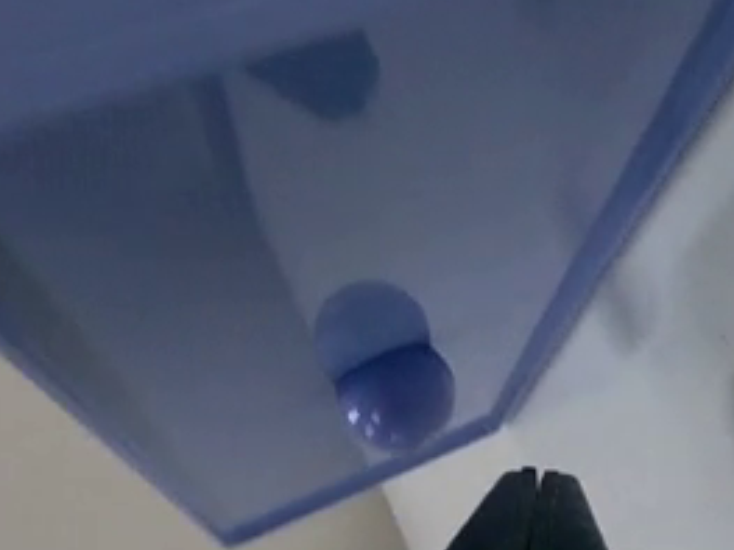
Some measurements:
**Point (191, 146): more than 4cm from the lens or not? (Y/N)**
Y

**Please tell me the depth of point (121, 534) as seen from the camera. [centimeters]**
77.7

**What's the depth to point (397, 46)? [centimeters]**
8.2

